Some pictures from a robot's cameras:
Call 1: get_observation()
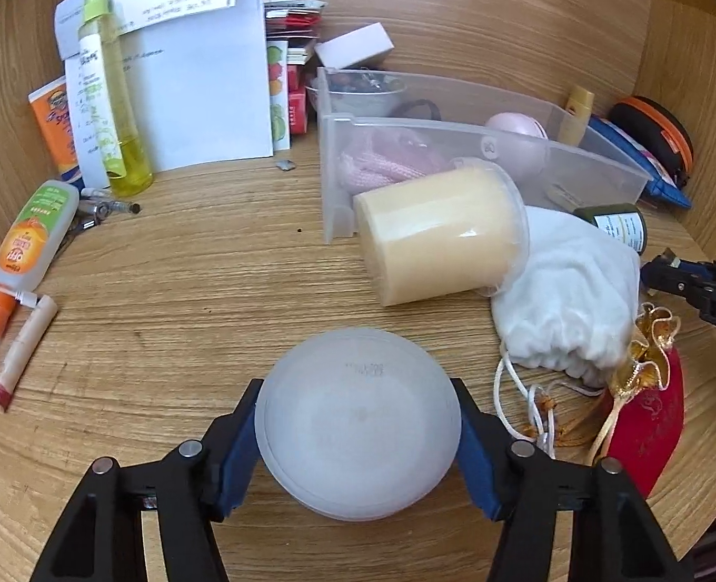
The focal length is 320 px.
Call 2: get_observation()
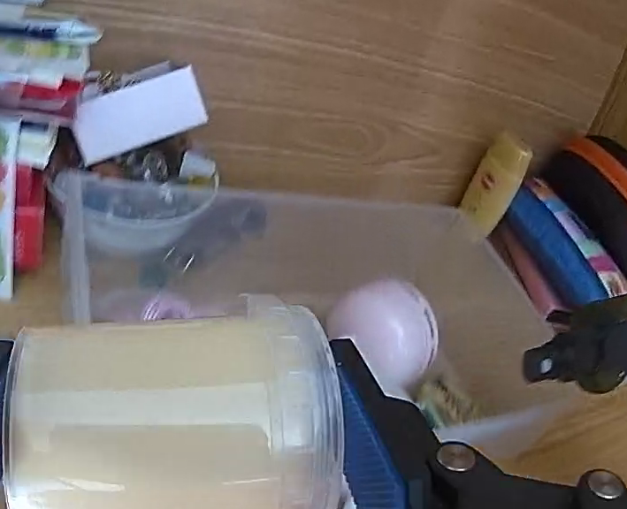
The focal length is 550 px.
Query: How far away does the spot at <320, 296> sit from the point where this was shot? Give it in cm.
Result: Approximately 36.6 cm
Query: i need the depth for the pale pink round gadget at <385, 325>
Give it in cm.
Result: Approximately 27.4 cm
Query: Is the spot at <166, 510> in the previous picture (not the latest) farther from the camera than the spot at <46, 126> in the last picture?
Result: No
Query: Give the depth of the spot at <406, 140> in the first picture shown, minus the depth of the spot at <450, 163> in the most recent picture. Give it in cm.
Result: -33.9 cm
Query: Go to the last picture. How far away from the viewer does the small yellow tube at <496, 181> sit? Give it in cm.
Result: Approximately 45.3 cm
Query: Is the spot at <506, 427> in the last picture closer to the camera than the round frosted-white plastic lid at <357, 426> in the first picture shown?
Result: No
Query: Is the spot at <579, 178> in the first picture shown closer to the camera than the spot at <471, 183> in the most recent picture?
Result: Yes
